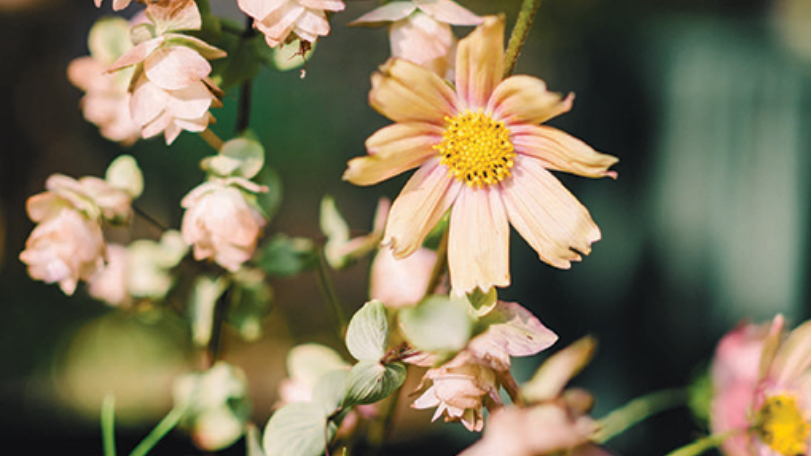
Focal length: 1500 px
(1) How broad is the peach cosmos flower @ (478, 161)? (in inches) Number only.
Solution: 2.2
